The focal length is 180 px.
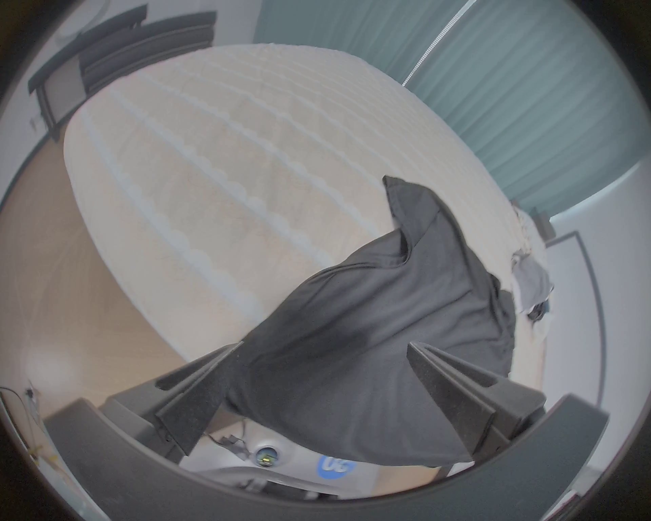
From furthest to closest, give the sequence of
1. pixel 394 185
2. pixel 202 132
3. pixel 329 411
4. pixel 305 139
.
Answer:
pixel 394 185, pixel 305 139, pixel 202 132, pixel 329 411

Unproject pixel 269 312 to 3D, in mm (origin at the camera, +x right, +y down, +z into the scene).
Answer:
(-46, 44, 142)

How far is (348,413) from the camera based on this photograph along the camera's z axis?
13.3 centimetres

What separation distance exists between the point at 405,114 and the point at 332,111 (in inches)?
14.25

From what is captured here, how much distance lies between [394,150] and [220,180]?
0.318 meters

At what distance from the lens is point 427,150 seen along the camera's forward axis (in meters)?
0.385

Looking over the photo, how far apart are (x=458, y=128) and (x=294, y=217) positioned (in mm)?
1640

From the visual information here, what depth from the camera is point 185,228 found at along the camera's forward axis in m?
0.133

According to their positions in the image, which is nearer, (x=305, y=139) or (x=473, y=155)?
(x=305, y=139)

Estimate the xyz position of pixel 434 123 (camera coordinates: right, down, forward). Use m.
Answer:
(0.495, -0.614, 0.587)

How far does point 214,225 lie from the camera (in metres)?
0.144

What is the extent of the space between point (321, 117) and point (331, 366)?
35.9 cm

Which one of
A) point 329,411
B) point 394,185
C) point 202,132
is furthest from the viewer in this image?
point 394,185

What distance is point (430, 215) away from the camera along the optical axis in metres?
0.246

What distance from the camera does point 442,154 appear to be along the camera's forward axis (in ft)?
1.445

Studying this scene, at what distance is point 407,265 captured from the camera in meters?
0.209

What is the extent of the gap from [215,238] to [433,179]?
1.382 ft

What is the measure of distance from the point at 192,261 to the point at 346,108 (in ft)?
1.294

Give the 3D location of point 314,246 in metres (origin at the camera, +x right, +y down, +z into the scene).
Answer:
(-0.010, -0.013, 0.175)

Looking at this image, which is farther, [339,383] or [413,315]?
[413,315]

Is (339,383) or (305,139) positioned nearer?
(339,383)

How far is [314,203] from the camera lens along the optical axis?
191 mm

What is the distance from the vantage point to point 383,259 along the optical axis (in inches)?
7.76
